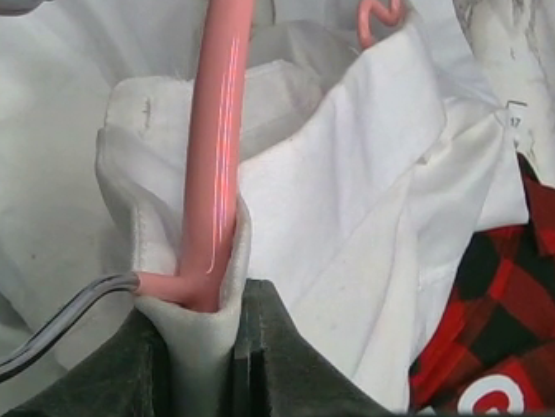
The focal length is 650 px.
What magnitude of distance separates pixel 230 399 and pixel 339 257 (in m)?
0.095

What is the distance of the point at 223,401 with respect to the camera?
0.106 m

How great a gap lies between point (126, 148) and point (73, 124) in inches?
4.72

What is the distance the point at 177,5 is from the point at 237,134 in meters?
0.251

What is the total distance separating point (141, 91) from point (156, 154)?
3.5 centimetres

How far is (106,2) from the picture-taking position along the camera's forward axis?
32.6 centimetres

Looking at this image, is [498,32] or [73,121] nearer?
[73,121]

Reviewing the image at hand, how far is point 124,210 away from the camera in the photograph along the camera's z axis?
5.90 inches

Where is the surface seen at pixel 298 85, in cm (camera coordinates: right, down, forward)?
(0.7, -4.2, 22.1)

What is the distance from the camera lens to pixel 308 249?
177 millimetres

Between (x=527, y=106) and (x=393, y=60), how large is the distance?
36.7 centimetres

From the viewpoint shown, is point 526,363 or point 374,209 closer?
point 374,209

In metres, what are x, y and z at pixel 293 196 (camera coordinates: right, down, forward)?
(0.004, -0.003, 0.169)

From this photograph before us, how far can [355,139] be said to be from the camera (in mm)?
202

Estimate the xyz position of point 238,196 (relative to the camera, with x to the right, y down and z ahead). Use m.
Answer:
(-0.008, -0.003, 0.133)

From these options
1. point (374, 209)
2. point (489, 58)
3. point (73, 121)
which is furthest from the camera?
point (489, 58)

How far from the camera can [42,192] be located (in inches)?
10.10

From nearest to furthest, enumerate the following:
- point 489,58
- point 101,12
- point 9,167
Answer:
point 9,167 < point 101,12 < point 489,58

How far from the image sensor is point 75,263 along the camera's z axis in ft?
0.828

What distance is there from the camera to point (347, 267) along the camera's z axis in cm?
19.8

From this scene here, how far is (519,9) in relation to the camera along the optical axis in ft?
1.860

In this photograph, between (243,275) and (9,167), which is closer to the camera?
(243,275)

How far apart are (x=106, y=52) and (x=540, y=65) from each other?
0.398m
